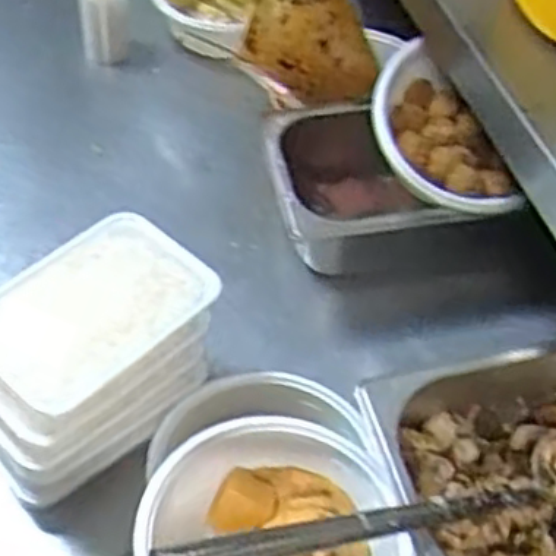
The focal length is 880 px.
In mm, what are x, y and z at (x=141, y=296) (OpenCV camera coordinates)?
(-99, 13, 628)

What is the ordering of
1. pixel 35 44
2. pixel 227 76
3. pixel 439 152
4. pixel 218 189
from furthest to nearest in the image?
1. pixel 35 44
2. pixel 227 76
3. pixel 218 189
4. pixel 439 152

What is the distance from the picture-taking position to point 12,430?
58.5 cm

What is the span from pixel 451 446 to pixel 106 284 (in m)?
0.27

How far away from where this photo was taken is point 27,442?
581mm

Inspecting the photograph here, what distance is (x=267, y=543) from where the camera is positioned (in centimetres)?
44.5

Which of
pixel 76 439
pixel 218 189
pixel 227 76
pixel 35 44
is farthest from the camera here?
pixel 35 44

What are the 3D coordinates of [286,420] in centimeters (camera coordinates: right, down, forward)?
(0.5, 9.8, 59.7)

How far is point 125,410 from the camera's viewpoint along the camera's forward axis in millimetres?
628

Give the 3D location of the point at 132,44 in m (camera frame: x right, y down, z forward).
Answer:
(-0.170, -0.270, 1.019)

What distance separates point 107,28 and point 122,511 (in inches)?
21.56

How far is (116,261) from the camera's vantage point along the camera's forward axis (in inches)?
25.48

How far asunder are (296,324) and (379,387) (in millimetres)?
178

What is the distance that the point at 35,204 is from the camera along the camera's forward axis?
2.816 feet

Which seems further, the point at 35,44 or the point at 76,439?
the point at 35,44

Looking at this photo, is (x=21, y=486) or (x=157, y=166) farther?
(x=157, y=166)

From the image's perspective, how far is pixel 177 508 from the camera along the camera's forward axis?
22.75 inches

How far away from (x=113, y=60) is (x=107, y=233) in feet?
1.32

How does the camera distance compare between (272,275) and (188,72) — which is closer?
(272,275)

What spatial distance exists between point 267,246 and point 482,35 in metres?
0.26

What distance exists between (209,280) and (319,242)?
152mm

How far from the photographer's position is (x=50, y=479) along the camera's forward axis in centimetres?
60.7

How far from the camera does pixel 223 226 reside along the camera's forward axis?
2.817 ft
